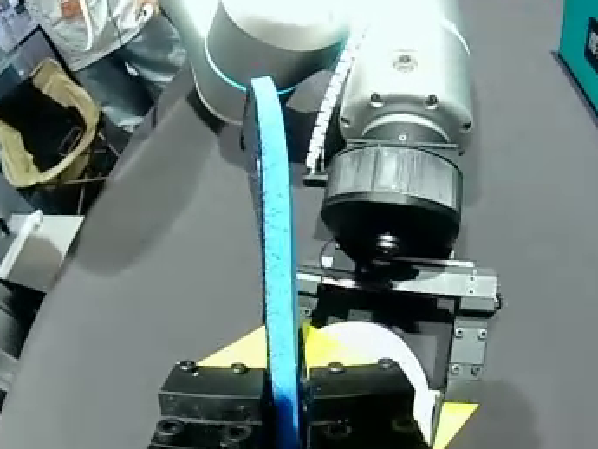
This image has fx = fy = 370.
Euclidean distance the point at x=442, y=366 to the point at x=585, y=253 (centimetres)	15.2
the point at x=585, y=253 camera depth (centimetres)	23.2
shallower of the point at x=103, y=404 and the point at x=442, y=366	point at x=442, y=366
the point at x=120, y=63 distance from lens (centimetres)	103.8
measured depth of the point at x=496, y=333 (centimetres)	22.4
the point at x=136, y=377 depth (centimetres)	27.0
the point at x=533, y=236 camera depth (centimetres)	25.7
